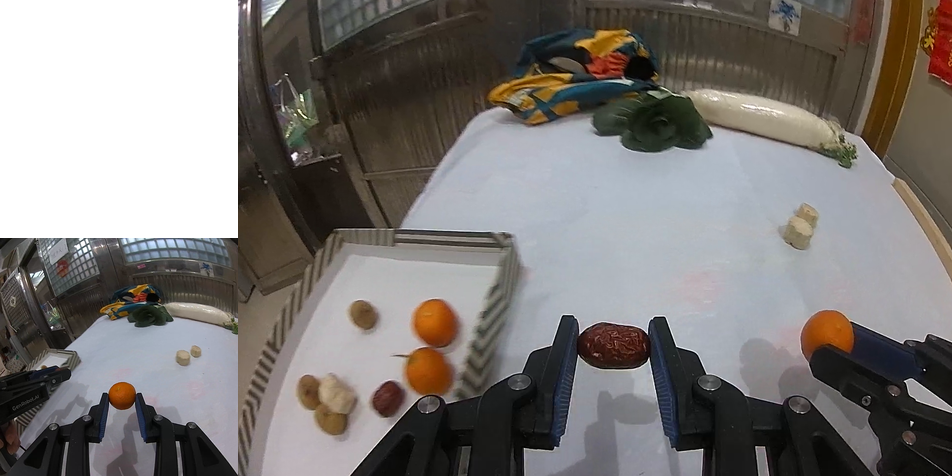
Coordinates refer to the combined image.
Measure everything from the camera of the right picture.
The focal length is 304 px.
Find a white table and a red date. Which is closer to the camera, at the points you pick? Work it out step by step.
White table: pixel (616, 209), depth ≈ 29.8 cm
Red date: pixel (613, 345), depth ≈ 11.0 cm
Compare the depths: 11.0 < 29.8
Closer to the camera: red date
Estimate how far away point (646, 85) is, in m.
0.481
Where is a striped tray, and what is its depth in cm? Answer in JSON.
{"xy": [498, 288], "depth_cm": 19.0}
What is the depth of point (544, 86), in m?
0.440
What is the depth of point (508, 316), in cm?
21.0
